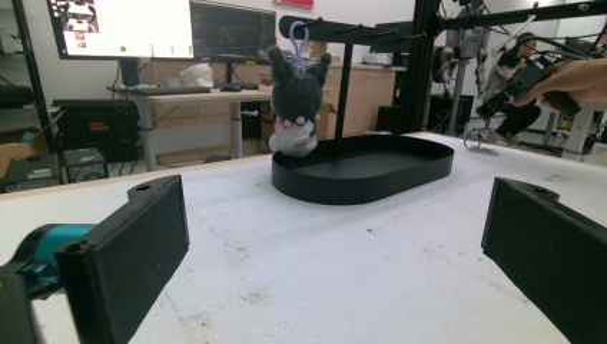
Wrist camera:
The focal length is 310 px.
Input: Which object lies further away from the lens, the dark plush toy located at (298, 101) or pixel (202, 118)?
Output: pixel (202, 118)
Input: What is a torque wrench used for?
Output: It is used to tighten a bolt or nut to a specific torque.
Input: Guess how far pixel (53, 138) is from the lens. Answer in cm. A rough figure will do.
Output: 219
Input: I'd like to know which is nearer the camera: pixel (324, 142) or pixel (287, 222).
Output: pixel (287, 222)
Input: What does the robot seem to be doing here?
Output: It seems to be working with a plush toy at a small black hanging stand, perhaps hanging it up or taking it off.
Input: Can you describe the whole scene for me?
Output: Two black gripper jaws frame a white tabletop, where a dark plush toy with a clip on top is at a black stand with an oval tray base. Behind it is a cluttered workspace with desks, monitors and equipment. A person's hand is holding a black device at the right.
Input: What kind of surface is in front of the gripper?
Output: It is a white tabletop with some smudges and marks on it.
